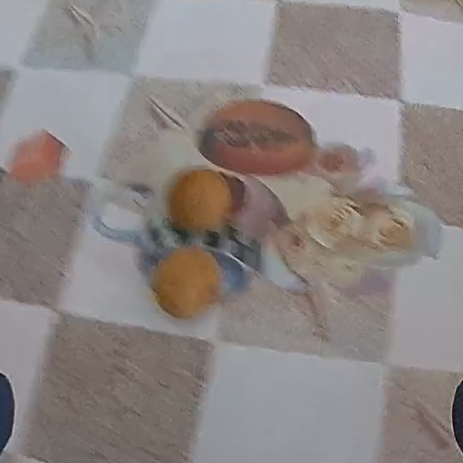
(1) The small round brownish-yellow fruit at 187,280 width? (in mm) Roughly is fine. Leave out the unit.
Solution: 26
